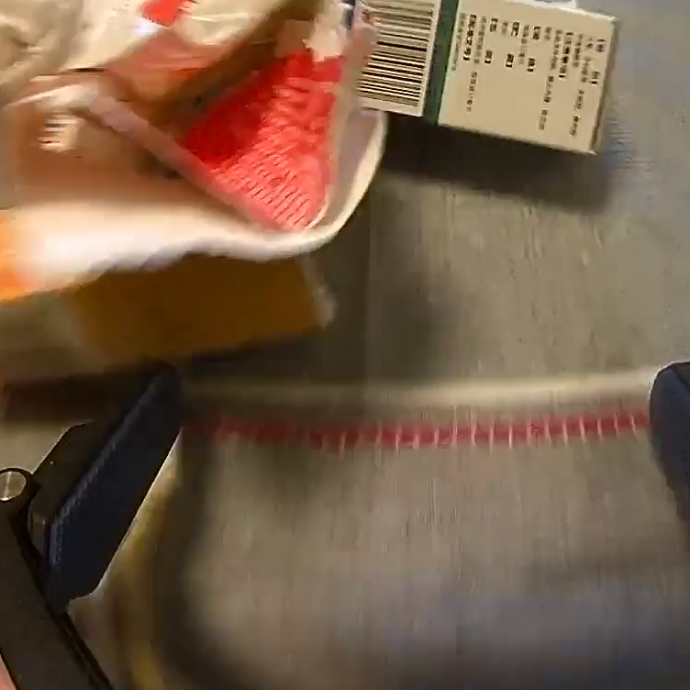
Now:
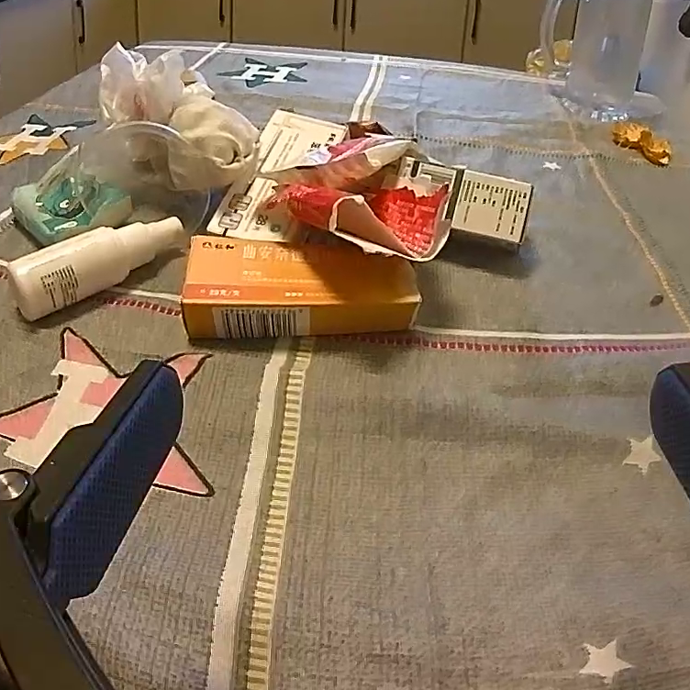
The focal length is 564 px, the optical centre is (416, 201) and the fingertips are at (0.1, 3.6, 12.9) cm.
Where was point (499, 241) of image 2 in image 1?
[547, 148]
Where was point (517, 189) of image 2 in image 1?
[582, 30]
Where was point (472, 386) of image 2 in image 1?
[484, 563]
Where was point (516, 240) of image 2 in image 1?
[583, 144]
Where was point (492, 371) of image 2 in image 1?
[529, 507]
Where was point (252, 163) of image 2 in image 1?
[55, 48]
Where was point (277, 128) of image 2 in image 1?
out of view
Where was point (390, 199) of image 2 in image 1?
[279, 80]
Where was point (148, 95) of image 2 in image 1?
out of view
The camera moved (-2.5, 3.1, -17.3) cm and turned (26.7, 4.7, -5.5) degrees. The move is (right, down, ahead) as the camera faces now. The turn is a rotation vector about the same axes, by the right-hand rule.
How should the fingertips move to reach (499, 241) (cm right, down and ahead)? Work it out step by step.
Same point in image 1: (547, 148)
Lens distortion: small
Without the rotation = (547, 148) rotated by (-26.7, -4.7, 5.5) degrees = (497, 431)
Parallax in y = 431 - 241 = 190 px
Pixels from centre = 431 - 201 = 230 px
Depth = (focal length × move down - pixels from centre × move ahead) / parallax = (564 × 3.1 - 230 × (-17.3)) / 190 = (1748.4 - (-3979)) / 190 = 5727.4 / 190 = 30.1 cm
Right of the camera = (x - centre x) × depth / focal length = (499 - 416) × 30.1 / 564 = 4.4 cm
Down from the camera = (y - centre y) × depth / focal length = (241 - 201) × 30.1 / 564 = 2.1 cm
From the fingertips = (right, down, depth) - fingertips = (4.4, 2.1, 30.1) - (0.1, 3.6, 12.9) = (4.3, -1.5, 17.2) cm
Would closing now pinch that exact spot? no
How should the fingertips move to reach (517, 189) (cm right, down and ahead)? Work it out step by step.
Same point in image 1: (582, 30)
Lens distortion: significant, but it mostly cancels in the depth
Without the rotation = (582, 30) rotated by (-26.7, -4.7, 5.5) degrees = (531, 313)
Parallax in y = 313 - 189 = 124 px
Pixels from centre = 313 - 201 = 112 px
Depth = (focal length × move down - pixels from centre × move ahead) / parallax = (564 × 3.1 - 112 × (-17.3)) / 124 = (1748.4 - (-1937.6)) / 124 = 3686 / 124 = 29.7 cm
Right of the camera = (x - centre x) × depth / focal length = (517 - 416) × 29.7 / 564 = 5.3 cm
Down from the camera = (y - centre y) × depth / focal length = (189 - 201) × 29.7 / 564 = -0.6 cm
From the fingertips = (right, down, depth) - fingertips = (5.3, -0.6, 29.7) - (0.1, 3.6, 12.9) = (5.2, -4.2, 16.8) cm
Would closing now pinch that exact spot? no
